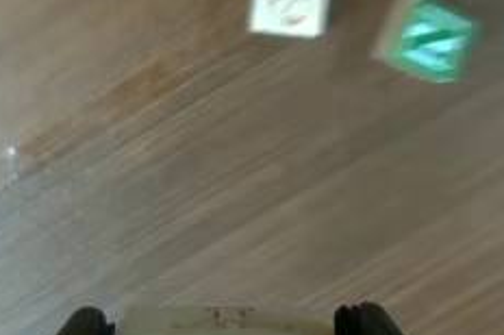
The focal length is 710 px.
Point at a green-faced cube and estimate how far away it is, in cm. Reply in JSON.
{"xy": [424, 46], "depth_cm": 30.3}
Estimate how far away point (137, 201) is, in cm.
33.8
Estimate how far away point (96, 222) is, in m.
0.339
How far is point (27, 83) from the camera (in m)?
0.329
